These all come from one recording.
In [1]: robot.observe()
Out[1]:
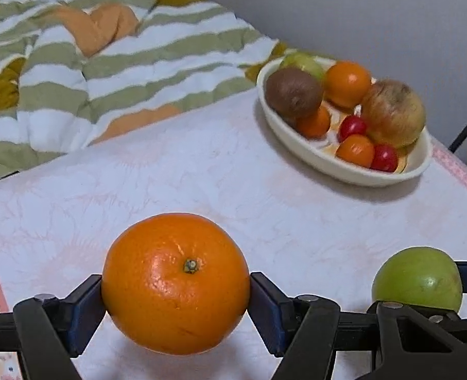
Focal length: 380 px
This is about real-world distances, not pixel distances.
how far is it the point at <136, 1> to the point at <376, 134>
806 millimeters
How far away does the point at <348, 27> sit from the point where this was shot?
921 millimeters
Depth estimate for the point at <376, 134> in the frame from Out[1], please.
379 millimeters
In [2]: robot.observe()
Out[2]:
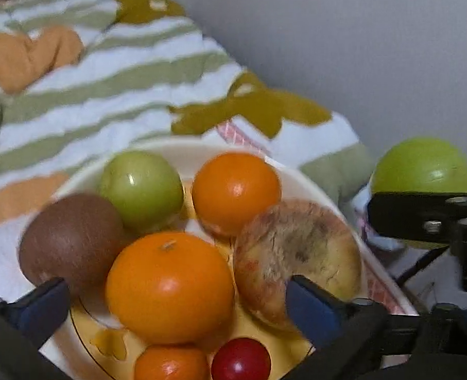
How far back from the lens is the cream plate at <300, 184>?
271 millimeters
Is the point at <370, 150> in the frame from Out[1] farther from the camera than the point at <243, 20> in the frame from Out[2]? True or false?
false
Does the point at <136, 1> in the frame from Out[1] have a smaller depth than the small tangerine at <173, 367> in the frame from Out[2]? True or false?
false
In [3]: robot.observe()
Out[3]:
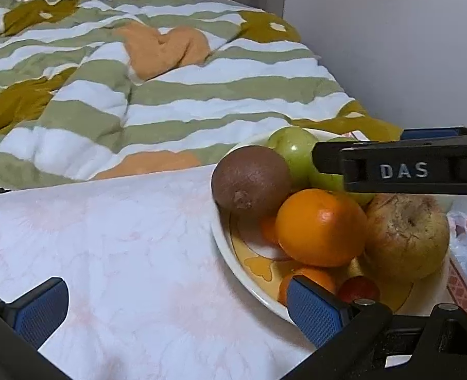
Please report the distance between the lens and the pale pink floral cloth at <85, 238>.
264 millimeters
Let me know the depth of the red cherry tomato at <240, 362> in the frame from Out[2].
181 millimeters
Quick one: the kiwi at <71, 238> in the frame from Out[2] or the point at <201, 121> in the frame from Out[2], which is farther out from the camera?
the point at <201, 121> in the frame from Out[2]
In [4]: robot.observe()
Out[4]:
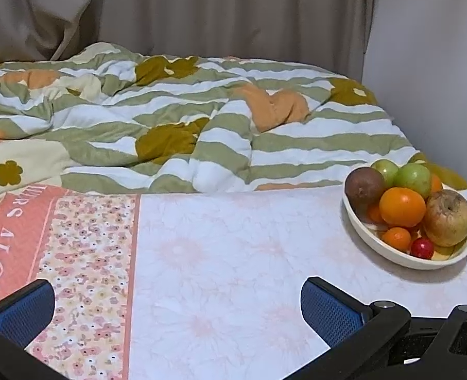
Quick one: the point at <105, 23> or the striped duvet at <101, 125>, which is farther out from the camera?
the point at <105, 23>
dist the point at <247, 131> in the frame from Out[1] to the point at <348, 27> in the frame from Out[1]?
726 millimeters
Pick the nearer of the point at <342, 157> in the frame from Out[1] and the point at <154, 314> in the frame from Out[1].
the point at <154, 314> in the frame from Out[1]
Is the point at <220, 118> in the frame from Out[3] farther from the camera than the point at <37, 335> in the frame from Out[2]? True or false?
true
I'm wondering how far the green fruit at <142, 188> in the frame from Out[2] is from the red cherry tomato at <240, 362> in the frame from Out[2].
113 millimeters
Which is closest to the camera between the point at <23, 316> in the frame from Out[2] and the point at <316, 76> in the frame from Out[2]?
the point at <23, 316> in the frame from Out[2]
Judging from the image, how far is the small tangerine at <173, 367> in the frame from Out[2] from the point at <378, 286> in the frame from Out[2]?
157 millimeters
